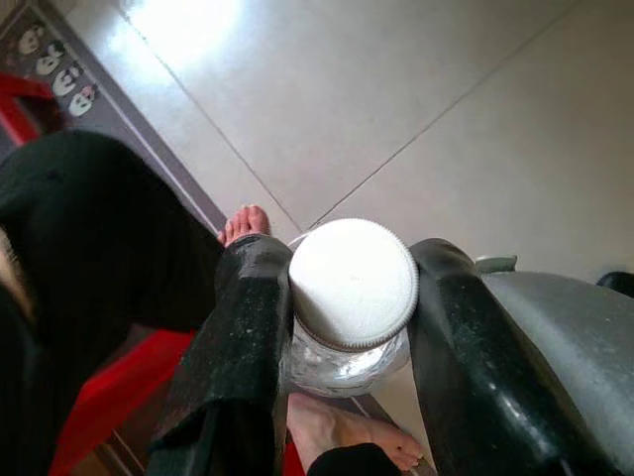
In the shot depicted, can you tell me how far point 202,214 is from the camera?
2.304 feet

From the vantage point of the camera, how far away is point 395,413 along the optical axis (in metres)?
0.726

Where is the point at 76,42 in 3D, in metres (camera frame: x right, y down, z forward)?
(-0.446, -0.354, 0.731)

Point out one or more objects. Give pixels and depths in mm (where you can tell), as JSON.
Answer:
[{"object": "tiled floor", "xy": [395, 110], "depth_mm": 644}, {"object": "clear jar", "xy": [347, 343]}, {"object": "white lid", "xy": [353, 282], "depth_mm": 81}]

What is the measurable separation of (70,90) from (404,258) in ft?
2.806

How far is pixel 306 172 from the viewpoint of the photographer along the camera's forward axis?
2.201ft

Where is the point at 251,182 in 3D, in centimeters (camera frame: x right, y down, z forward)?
(-12.0, -9.1, 68.7)

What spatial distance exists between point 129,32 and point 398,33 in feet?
1.551

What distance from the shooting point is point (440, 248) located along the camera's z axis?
89mm

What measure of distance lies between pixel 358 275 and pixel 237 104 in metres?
0.665

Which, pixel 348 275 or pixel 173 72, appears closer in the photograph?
pixel 348 275

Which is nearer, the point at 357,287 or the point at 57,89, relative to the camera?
the point at 357,287

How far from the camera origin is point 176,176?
711 mm

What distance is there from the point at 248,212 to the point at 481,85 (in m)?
0.418

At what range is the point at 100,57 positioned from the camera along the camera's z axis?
725 mm

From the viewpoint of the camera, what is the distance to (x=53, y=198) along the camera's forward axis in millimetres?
232

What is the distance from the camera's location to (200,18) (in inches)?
27.18

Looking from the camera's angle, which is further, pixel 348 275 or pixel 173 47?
pixel 173 47
